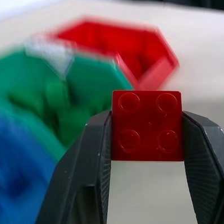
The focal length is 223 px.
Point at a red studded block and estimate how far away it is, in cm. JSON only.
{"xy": [147, 126], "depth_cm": 9.8}
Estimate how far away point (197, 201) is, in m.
0.08
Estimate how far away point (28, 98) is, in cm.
26.8
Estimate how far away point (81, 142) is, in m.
0.07
